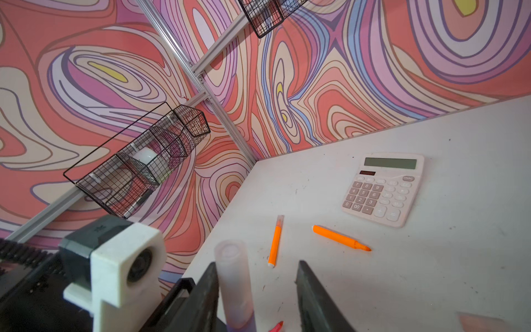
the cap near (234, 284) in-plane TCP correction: left: 9 mm; down: 1 mm
